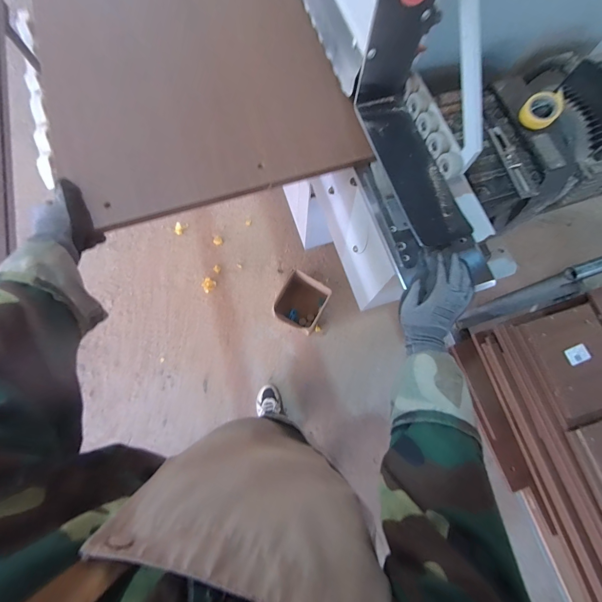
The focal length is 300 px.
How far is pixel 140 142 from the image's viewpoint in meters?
0.457

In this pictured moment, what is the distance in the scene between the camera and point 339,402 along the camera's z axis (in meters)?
1.315

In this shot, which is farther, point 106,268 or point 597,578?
point 106,268

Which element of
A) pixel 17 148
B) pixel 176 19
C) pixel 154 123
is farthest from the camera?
pixel 17 148

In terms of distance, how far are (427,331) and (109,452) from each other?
39.5 cm

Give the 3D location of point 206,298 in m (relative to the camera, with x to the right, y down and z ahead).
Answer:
(-0.428, -0.010, 1.377)

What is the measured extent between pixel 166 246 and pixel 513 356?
56.25 inches

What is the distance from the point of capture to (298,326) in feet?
3.960

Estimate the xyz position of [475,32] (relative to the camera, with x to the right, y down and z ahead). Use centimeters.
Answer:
(21.0, -32.2, 36.5)

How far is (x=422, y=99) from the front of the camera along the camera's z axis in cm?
46.4

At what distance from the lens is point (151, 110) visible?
46.1 centimetres

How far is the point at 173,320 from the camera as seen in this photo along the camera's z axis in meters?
1.354

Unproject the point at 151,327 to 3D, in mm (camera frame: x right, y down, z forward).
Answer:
(-660, 117, 1341)

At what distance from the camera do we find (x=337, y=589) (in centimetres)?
20.1

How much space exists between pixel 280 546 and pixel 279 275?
1.228 m

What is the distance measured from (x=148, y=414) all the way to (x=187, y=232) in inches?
32.50

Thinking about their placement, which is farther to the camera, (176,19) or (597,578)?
(597,578)

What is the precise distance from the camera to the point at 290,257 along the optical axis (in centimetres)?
142.9

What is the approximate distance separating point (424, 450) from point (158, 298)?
4.312ft

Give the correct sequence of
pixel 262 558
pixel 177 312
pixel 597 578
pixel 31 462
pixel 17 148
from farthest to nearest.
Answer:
pixel 177 312, pixel 597 578, pixel 17 148, pixel 31 462, pixel 262 558

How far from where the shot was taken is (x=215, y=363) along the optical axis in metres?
1.321

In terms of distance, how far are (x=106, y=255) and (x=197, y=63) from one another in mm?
1188

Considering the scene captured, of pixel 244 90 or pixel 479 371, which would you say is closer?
pixel 244 90
